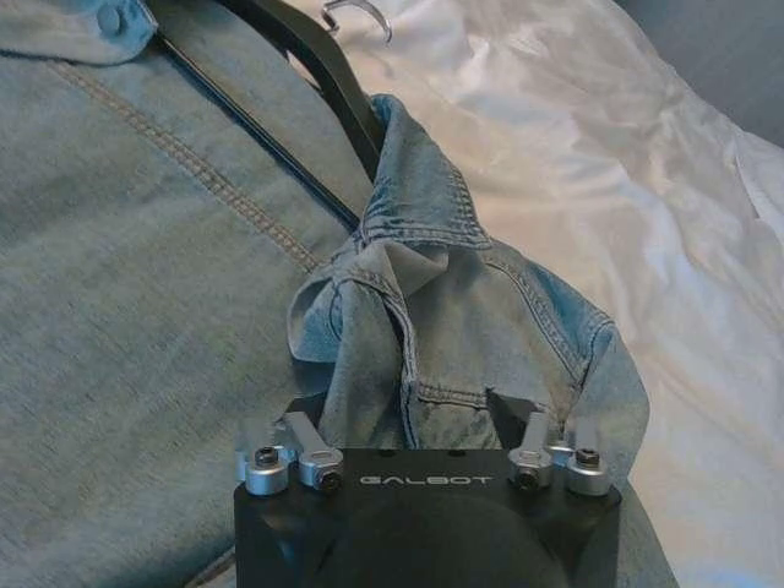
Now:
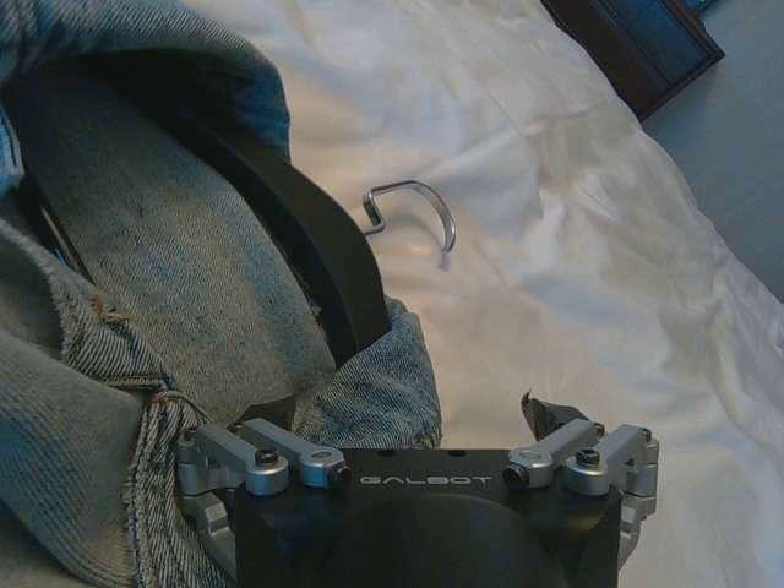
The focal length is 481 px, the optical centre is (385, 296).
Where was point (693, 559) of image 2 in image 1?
[591, 250]
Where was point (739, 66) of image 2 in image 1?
out of view
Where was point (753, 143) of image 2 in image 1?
out of view
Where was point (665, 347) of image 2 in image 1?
[578, 135]
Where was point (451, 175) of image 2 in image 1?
[394, 30]
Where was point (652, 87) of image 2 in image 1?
out of view
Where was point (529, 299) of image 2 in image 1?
[465, 109]
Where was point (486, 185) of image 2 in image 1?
[423, 34]
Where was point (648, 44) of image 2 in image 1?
out of view
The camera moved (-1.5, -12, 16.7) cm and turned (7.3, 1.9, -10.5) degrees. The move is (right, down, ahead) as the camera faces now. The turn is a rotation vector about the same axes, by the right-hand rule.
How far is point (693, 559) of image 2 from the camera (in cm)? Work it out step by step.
Same point in image 1: (591, 250)
Lens distortion: small
With the camera's turn undone = (591, 250) rotated by (-7.3, -1.9, 10.5) degrees = (572, 348)
Disparity in y = 348 - 559 = -211 px
Pixels from centre = 348 - 296 = 52 px
Depth = (focal length * move down - pixels from centre * move ahead) / disparity = (481 * (-12) - 52 * 16.7) / (-211) = (-5772 - 868.4) / (-211) = -6640.4 / (-211) = 31.5 cm
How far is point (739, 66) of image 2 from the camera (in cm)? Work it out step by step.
Same point in image 1: out of view, so can't triangulate
Depth by eye ~ 252.5 cm
